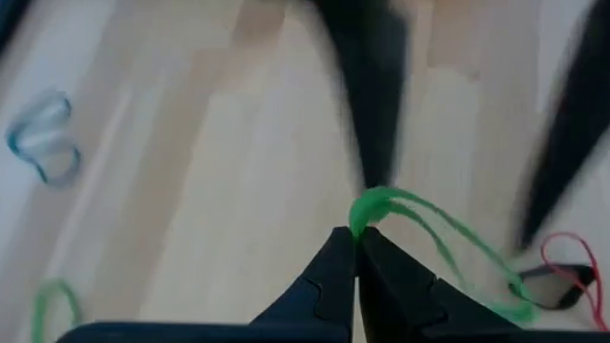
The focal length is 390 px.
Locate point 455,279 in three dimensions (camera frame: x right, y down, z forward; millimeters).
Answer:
(111, 80, 280)

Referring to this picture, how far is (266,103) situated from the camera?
1.147 feet

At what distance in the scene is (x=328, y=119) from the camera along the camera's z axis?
33.7 centimetres

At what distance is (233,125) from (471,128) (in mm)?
205

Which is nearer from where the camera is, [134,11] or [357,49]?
[357,49]

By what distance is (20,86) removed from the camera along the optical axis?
389mm

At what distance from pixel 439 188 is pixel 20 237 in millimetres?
358

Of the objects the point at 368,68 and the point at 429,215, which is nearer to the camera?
the point at 368,68

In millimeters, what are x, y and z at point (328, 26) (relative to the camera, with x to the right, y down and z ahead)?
(7, -41, 111)

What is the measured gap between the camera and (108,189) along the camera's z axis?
1.109 ft

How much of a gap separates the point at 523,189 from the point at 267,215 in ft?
0.666

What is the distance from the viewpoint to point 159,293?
0.988 ft

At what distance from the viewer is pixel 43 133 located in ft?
1.200

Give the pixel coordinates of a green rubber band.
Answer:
(434,246)

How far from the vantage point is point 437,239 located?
292 millimetres

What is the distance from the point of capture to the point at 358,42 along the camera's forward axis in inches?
4.29

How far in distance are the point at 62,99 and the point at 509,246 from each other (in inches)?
16.62

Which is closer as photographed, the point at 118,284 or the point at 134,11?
the point at 118,284
